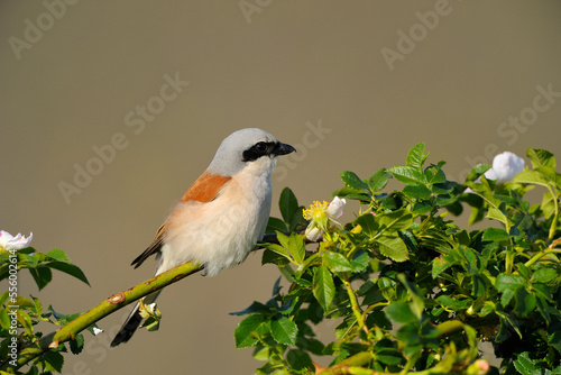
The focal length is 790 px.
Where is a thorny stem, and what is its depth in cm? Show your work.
Position in the image: (356, 308)
Edges: (345, 280), (367, 335)
Span in the image = sqrt((367 - 345)**2 + (335 - 280)**2) = 59 px
Physical span ~ 3.6 cm
Depth = focal length * physical span / span in the image = 790 * 3.6 / 59 = 48.2 cm
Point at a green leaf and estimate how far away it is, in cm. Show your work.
Position in the image: (323, 287)
Edges: (322, 265), (325, 310)
Span in the image = sqrt((325 - 322)**2 + (310 - 265)**2) = 45 px
Physical span ~ 2.7 cm
Depth = focal length * physical span / span in the image = 790 * 2.7 / 45 = 47.4 cm
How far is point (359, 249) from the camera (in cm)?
49.0
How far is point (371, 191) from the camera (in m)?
0.529
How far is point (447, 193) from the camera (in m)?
0.513
